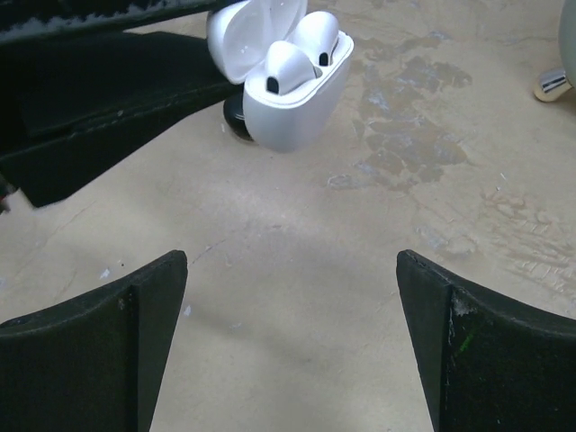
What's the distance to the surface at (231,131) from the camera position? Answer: 0.307 m
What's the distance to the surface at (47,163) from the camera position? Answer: 0.095 m
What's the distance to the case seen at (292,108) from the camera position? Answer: 0.099 m
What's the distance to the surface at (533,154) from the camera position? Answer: 0.285 m
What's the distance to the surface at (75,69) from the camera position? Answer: 0.101 m
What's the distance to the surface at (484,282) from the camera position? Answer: 0.247 m
